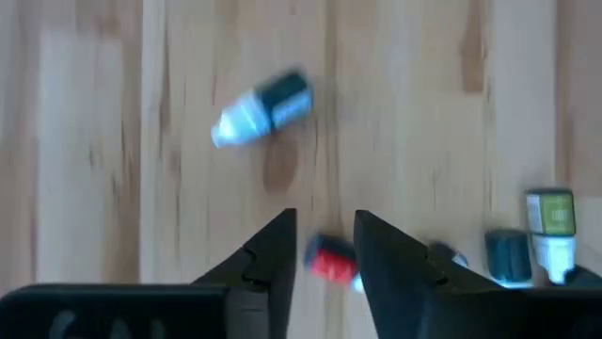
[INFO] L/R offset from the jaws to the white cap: Left 38 mm
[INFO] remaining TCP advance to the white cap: 35 mm
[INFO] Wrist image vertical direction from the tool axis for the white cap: Up
